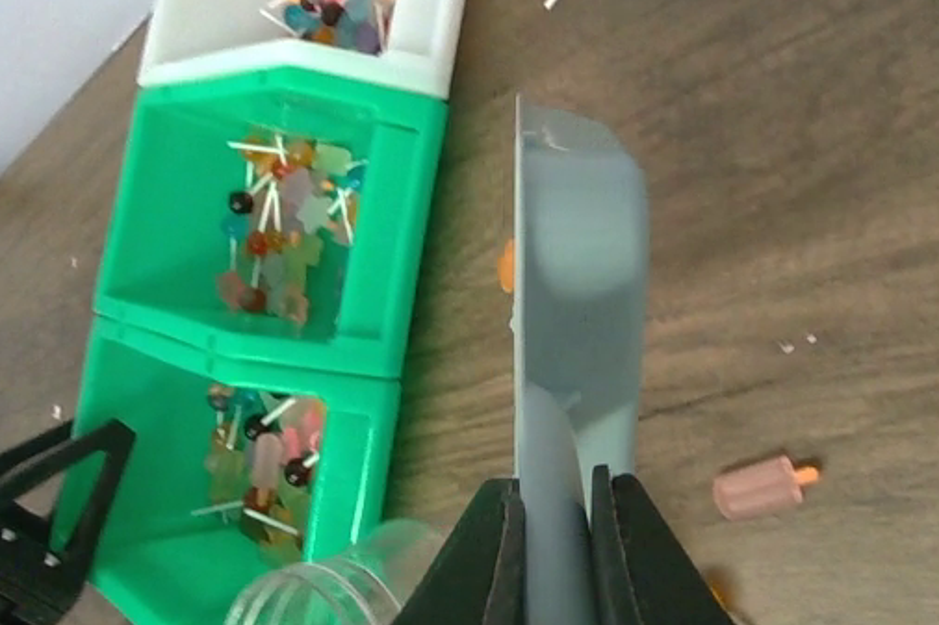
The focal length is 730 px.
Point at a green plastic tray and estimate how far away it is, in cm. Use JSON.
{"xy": [164, 262], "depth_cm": 38.8}
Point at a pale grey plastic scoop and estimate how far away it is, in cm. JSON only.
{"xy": [579, 290], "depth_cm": 11.8}
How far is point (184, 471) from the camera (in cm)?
40.0
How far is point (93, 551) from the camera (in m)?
0.331
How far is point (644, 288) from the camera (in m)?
0.124
